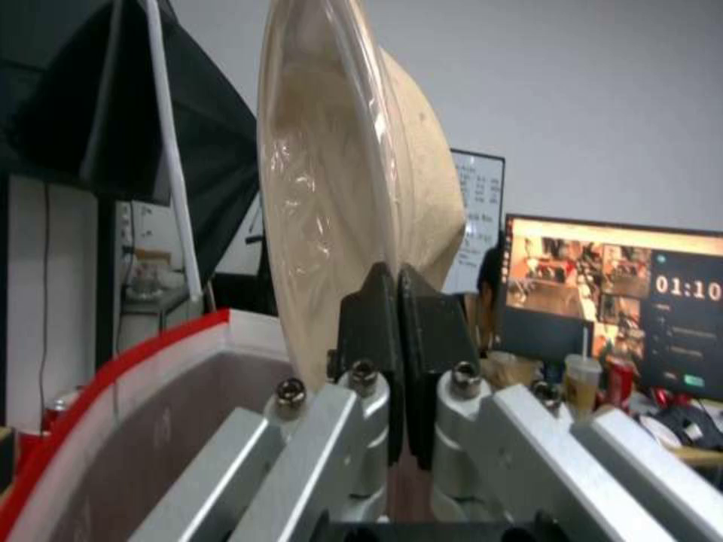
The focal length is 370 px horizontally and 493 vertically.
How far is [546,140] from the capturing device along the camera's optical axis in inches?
111.07

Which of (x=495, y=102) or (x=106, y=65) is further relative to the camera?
(x=495, y=102)

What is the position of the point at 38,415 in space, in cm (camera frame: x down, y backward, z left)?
(28.0, -95.4, 84.8)

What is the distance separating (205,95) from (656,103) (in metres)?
3.400

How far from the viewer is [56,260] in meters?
1.004

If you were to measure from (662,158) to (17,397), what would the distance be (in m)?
3.969

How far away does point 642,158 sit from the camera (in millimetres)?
2928

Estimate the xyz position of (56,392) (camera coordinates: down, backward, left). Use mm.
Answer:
(257, -1036, 868)

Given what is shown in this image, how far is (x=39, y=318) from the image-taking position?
3.076 ft

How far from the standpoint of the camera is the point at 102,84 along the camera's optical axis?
890 mm

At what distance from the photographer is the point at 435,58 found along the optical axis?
269.3 cm

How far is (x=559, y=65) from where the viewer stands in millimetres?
2794

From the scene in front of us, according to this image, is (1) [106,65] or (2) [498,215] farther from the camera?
(2) [498,215]

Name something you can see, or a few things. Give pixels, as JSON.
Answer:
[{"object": "bowl", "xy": [331, 203]}]

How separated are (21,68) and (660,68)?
3.839m

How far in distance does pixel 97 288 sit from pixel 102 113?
50.3 cm

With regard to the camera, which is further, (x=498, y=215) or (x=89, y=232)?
(x=498, y=215)

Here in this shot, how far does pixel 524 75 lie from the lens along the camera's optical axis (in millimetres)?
2767
